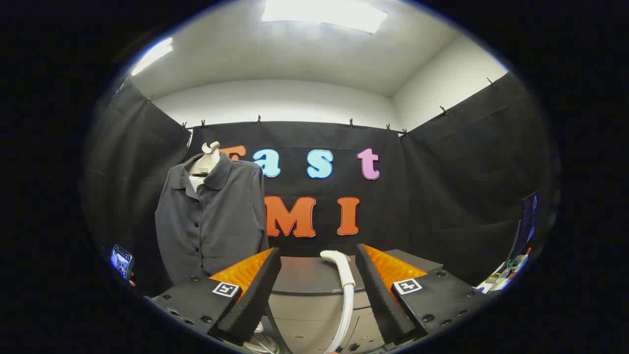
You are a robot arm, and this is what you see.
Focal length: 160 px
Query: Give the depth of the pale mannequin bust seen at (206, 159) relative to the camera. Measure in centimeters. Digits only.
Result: 49.0
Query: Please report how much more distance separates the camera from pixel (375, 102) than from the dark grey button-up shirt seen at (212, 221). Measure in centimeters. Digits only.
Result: 198.6
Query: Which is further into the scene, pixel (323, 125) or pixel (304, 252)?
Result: pixel (323, 125)
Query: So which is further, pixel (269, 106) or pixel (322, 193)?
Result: pixel (269, 106)
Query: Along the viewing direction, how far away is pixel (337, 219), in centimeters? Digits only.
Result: 114.6
